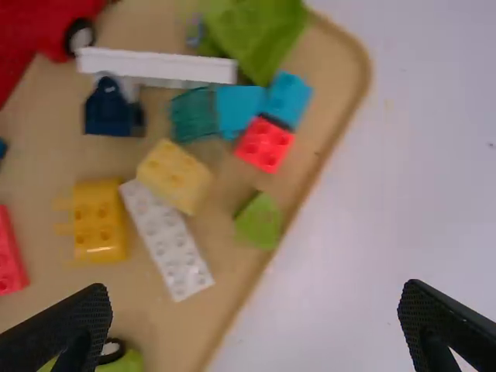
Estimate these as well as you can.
Q: In this photo, which edge of the red brick at [263, 143] faces toward the pale yellow block at [174, 176]: left or right?
A: left
Q: Which side of the red brick at [263, 143], right or left, should a spoon go if it must sit between the red brick at [263, 143] and the white brick at [168, 241] in the picture?
A: left
Q: Is the white brick at [168, 241] inside a full-height crop that spans from the image's left edge to the gripper?
A: yes
